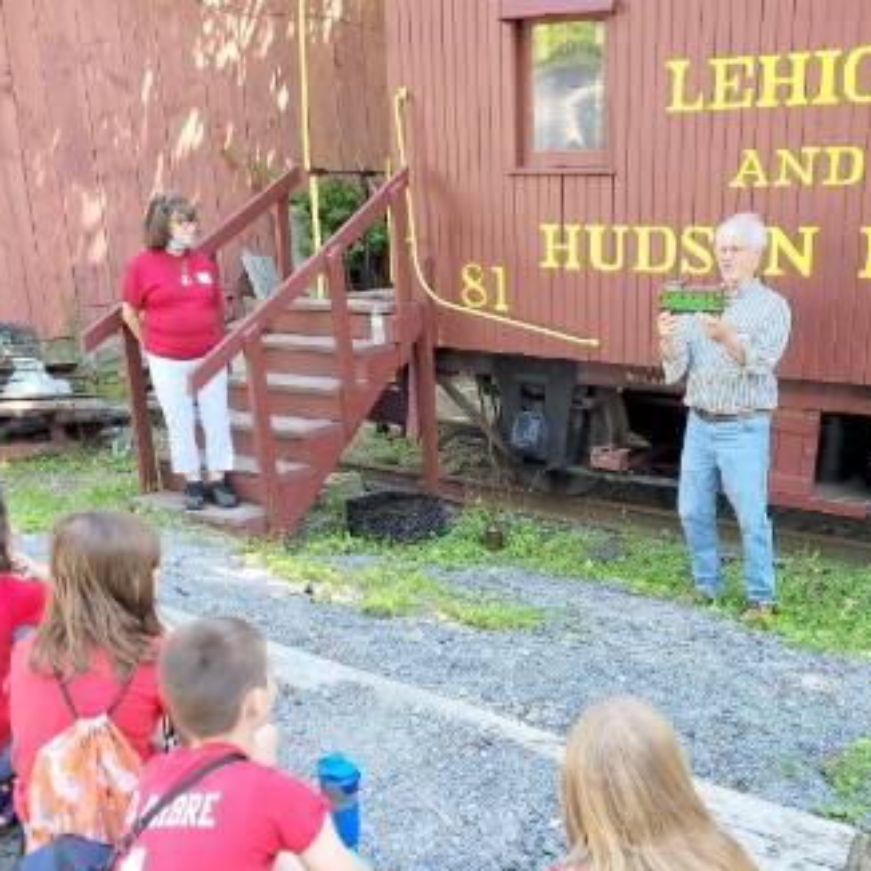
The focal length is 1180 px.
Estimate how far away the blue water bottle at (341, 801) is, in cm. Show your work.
Edge pixels: (322, 755), (359, 850)
Actual size: about 26.3 cm
Apparent size = sqrt((359 - 322)^2 + (850 - 755)^2) = 102 px
Distance from the camera = focal length * actual size / apparent size = 1180 * 26.3 / 102 = 304.3 cm
